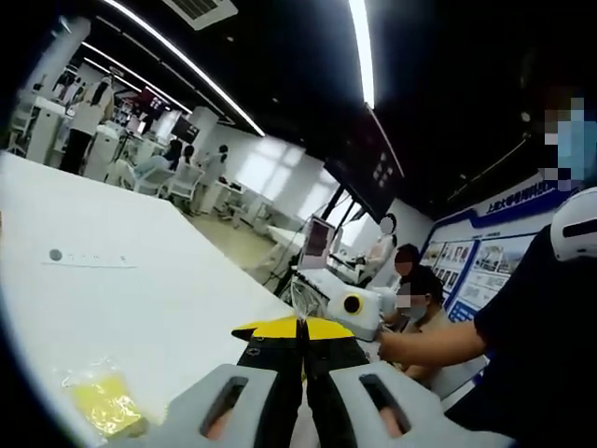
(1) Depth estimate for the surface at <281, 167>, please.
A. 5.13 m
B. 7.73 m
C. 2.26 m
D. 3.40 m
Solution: A.
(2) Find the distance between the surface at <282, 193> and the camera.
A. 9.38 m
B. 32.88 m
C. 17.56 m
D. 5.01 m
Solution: D.
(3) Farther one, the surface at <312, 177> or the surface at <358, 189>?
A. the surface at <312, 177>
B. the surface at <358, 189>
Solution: A.
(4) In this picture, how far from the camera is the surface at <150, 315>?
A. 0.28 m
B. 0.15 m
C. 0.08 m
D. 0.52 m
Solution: A.
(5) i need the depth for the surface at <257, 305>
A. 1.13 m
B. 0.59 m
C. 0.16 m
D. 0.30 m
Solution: B.
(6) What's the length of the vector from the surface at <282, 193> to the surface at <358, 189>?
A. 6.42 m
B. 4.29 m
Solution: B.
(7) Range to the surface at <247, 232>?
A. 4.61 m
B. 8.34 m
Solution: A.
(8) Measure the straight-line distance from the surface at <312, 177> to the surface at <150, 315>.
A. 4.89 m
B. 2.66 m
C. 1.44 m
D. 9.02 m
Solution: A.
